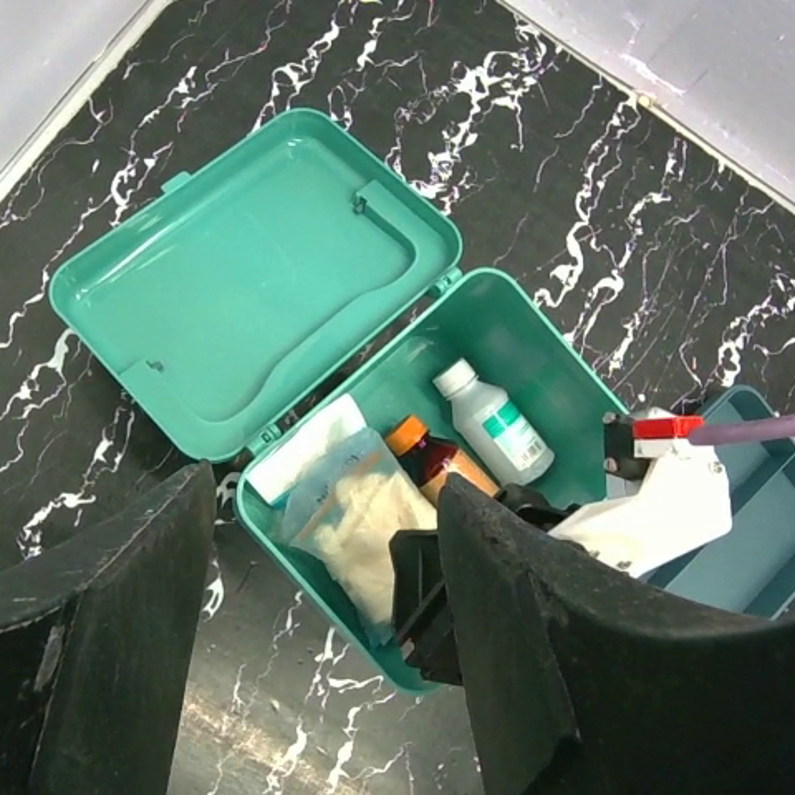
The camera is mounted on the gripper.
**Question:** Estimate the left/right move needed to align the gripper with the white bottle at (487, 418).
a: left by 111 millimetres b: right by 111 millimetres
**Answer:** b

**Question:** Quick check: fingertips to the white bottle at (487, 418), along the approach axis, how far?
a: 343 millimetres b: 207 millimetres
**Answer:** b

